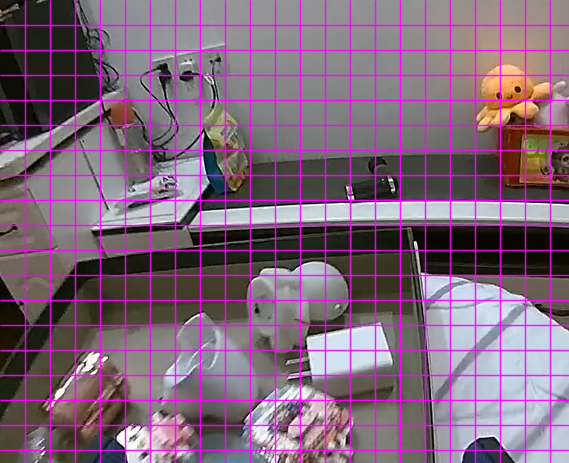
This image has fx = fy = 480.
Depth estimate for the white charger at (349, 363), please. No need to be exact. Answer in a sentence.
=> The camera is 11 inches from the white charger at (349, 363).
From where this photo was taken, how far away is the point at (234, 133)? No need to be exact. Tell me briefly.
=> Close to 53 inches.
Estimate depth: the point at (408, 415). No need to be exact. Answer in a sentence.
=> The camera is 10 inches from the point at (408, 415).
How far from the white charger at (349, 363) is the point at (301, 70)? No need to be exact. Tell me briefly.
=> 45 inches or so.
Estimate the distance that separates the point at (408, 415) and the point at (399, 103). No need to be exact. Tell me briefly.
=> About 45 inches.
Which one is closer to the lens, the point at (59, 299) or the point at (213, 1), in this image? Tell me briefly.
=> Should be the point at (59, 299).
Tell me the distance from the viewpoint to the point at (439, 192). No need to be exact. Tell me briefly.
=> 43 inches or so.
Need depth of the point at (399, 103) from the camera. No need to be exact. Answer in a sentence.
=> Its depth is about 50 inches.
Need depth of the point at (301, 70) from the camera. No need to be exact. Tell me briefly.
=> Depth: 51 inches.
